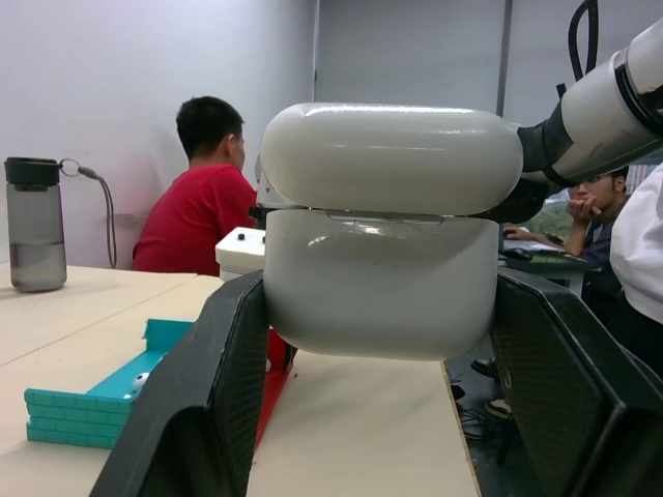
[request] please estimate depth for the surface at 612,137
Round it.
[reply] 27 cm
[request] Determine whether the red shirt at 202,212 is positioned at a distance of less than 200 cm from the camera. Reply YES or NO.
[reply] YES
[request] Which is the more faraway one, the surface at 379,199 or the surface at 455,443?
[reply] the surface at 455,443
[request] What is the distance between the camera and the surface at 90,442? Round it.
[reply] 26 cm
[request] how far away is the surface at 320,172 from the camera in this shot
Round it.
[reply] 8 cm
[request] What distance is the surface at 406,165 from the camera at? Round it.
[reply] 8 cm
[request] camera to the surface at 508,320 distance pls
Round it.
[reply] 8 cm
